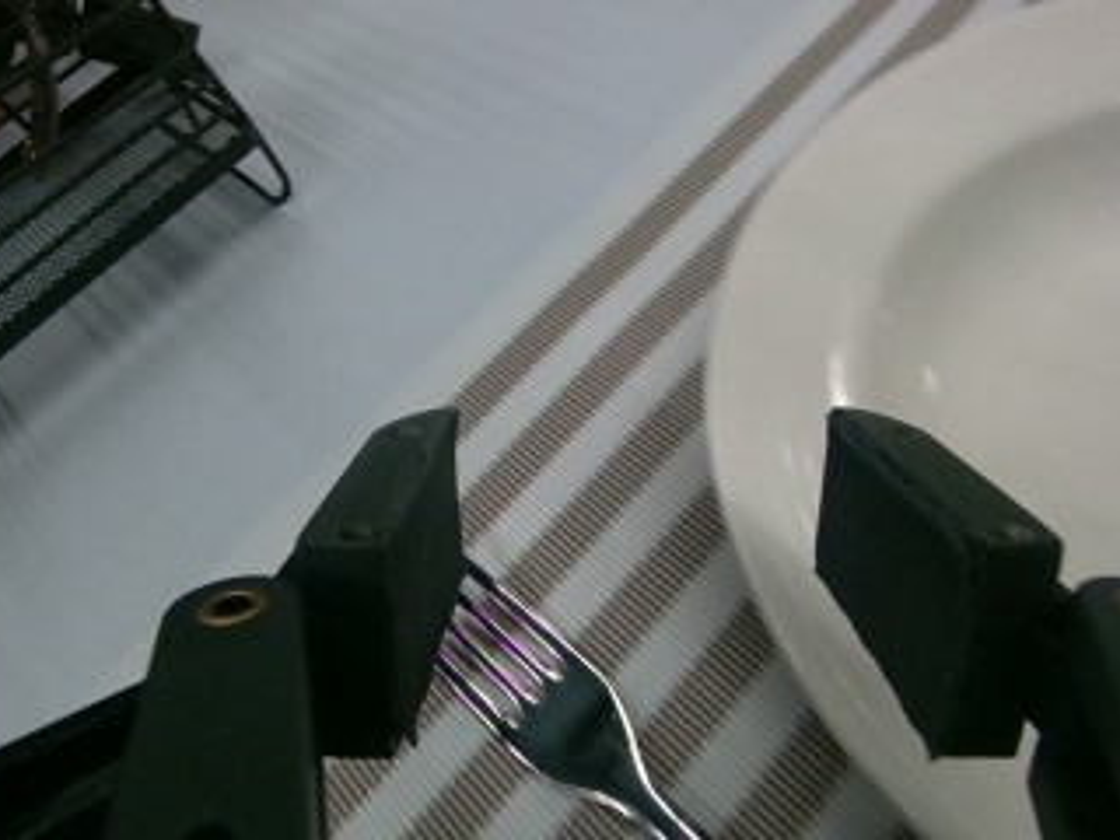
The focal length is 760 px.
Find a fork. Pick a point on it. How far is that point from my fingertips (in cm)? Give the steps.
Where the fingertips would meet: pixel (638, 477), depth: about 11.2 cm
Fork: pixel (537, 691), depth: about 15.9 cm
Ahead = object depth - fingertip depth = 15.9 - 11.2 = 4.7 cm
Right of the fingertips: about -1.7 cm
Down from the fingertips: about 4.8 cm
Distance = sqrt(ahead^2 + right^2 + down^2) = sqrt(4.7^2 + (-1.7)^2 + 4.8^2) = 6.9 cm
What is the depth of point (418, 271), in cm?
22.8
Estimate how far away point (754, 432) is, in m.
0.141
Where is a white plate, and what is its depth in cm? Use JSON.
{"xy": [1027, 271], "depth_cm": 17.2}
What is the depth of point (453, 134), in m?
0.256
